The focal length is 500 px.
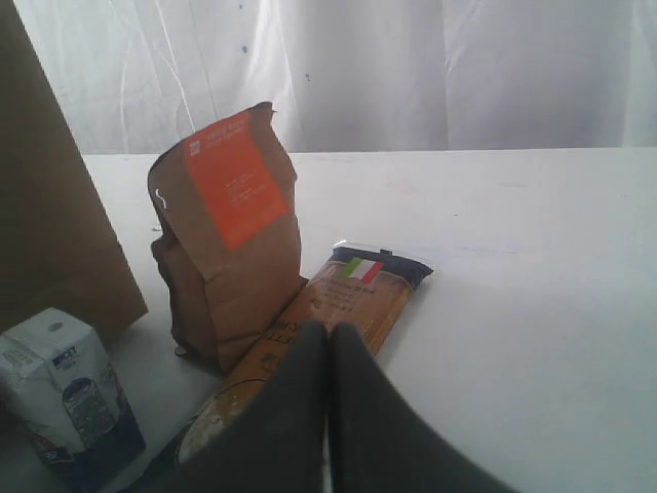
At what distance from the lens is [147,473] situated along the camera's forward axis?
0.277 m

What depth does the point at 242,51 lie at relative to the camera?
83.9 cm

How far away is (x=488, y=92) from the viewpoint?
0.750 m

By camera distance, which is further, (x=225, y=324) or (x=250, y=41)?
(x=250, y=41)

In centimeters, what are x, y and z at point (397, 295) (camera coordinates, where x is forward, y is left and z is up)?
(40.1, -5.8, -5.5)

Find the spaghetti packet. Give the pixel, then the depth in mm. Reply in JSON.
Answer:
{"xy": [359, 282], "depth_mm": 415}

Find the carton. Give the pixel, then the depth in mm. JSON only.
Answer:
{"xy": [62, 395], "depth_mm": 265}

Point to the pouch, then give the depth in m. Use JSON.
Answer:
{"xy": [231, 236], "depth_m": 0.341}

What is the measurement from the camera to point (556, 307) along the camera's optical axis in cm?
39.5

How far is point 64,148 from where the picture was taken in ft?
1.078

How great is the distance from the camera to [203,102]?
90.3 cm

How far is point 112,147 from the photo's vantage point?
98.9 cm

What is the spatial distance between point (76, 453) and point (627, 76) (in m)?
0.741

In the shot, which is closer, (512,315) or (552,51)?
(512,315)

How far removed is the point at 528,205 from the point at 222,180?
1.158 feet

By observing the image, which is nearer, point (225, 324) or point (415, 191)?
point (225, 324)

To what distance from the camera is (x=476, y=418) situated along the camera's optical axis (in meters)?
0.317

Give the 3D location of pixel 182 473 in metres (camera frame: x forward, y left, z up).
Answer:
(0.063, 0.018, -0.030)

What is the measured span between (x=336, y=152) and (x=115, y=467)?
1.872 feet

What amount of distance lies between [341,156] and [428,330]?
1.413ft
